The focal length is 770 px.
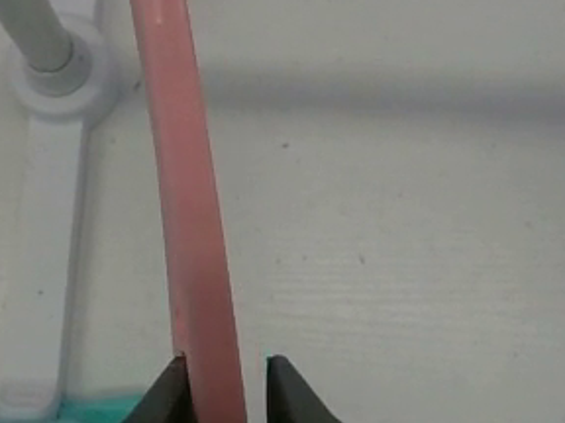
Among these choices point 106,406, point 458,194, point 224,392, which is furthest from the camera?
point 458,194

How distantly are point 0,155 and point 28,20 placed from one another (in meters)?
0.112

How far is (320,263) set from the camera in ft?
1.357

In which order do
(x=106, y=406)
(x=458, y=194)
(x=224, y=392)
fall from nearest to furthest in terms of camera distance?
(x=224, y=392)
(x=106, y=406)
(x=458, y=194)

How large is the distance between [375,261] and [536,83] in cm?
13.3

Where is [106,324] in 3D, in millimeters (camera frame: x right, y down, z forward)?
(-94, 60, 405)

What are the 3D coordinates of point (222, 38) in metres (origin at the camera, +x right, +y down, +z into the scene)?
(-0.034, -0.096, 0.436)

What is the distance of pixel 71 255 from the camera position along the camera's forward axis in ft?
1.297

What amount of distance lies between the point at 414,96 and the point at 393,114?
16 mm

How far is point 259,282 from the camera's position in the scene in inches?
16.18

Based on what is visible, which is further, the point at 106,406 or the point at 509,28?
the point at 509,28

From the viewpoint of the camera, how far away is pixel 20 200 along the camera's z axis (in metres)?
0.416

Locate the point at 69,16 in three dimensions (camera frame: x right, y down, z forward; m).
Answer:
(-0.113, -0.102, 0.408)

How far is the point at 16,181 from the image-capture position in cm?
41.9

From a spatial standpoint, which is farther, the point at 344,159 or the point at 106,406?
the point at 344,159

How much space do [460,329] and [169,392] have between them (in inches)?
12.17

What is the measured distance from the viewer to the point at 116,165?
42.2 centimetres

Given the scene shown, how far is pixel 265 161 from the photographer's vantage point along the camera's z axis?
423 millimetres

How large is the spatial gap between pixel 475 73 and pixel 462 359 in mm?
156

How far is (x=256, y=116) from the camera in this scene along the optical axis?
1.404ft

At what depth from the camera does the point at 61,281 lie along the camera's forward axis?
38.9 cm

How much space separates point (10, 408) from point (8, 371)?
0.062ft

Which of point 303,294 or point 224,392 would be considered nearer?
point 224,392
